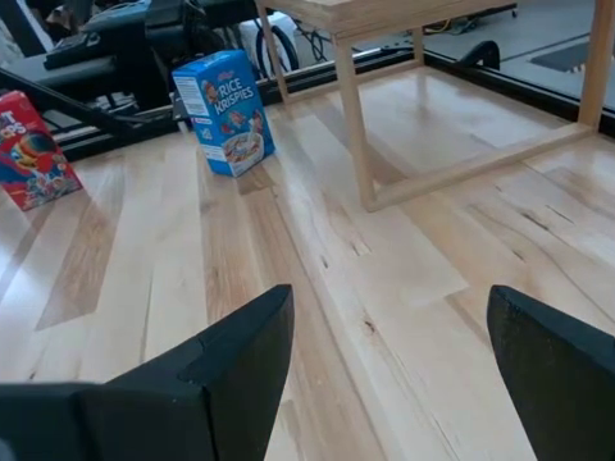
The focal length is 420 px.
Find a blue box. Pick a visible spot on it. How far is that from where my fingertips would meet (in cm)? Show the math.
Where the fingertips would meet: pixel (393, 305), depth: about 10.9 cm
Blue box: pixel (224, 112), depth: about 45.4 cm
Ahead = object depth - fingertip depth = 45.4 - 10.9 = 34.5 cm
Right of the fingertips: about -15.1 cm
Down from the fingertips: about -15.3 cm
Straight-line distance = sqrt(ahead^2 + right^2 + down^2) = sqrt(34.5^2 + (-15.1)^2 + (-15.3)^2) = 40.6 cm
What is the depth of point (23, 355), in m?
0.305
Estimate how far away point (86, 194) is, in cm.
53.0
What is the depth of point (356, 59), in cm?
75.1
